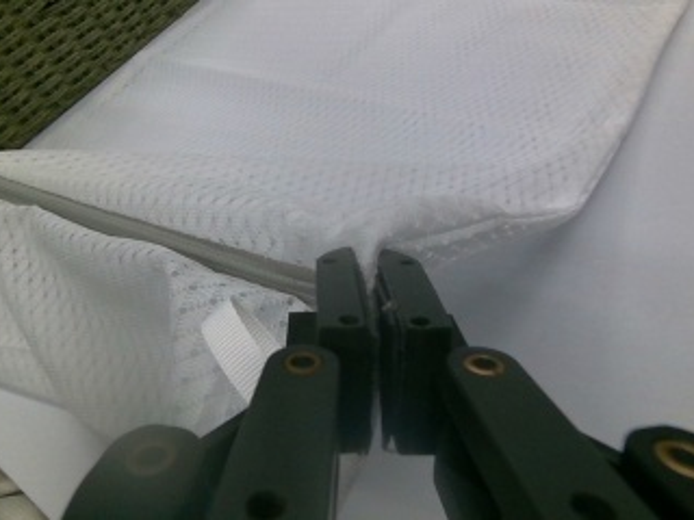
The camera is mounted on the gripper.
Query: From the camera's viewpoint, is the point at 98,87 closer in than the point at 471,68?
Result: No.
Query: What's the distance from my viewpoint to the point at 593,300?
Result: 204 mm.
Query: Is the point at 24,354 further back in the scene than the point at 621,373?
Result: Yes.
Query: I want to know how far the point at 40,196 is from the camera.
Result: 202 mm.
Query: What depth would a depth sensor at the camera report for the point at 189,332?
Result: 162 mm.
